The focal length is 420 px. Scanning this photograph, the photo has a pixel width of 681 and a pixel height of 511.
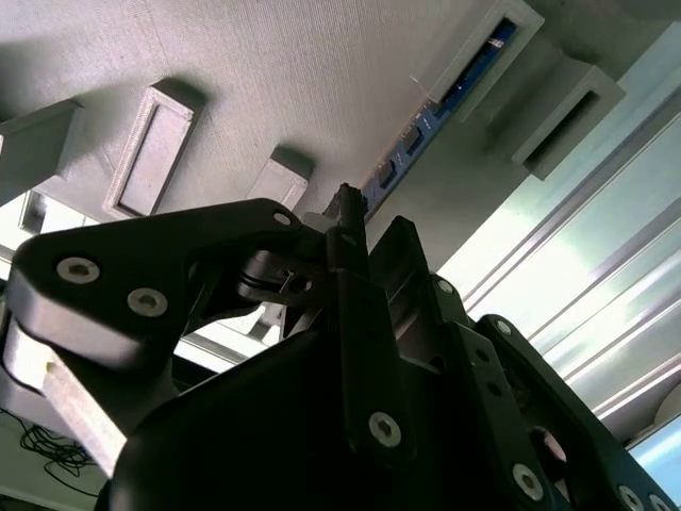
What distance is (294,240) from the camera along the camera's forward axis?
4.35 inches

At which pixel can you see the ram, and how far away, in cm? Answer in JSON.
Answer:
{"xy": [458, 89], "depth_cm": 12.8}

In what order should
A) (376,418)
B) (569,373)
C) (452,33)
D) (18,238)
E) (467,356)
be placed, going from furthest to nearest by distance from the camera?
(569,373) → (18,238) → (452,33) → (467,356) → (376,418)

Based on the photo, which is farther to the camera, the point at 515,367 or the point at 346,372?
the point at 515,367

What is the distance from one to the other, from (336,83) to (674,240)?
164mm

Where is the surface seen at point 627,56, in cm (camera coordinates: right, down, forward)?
(9.9, -6.7, 14.3)

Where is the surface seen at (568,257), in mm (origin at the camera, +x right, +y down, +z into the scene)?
(105, 2, 192)

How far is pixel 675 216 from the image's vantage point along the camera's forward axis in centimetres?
18.0

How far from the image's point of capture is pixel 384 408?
69 mm

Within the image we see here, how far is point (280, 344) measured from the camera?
8.3 centimetres

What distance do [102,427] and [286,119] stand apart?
0.402 feet

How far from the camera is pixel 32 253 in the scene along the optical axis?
69 millimetres

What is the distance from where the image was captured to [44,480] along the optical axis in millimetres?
1618

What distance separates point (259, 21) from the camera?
0.140 metres

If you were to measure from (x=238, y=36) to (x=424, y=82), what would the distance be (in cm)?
6.5

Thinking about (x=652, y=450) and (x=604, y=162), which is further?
(x=652, y=450)

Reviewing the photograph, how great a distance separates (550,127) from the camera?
0.131 meters

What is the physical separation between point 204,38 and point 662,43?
15.8 centimetres
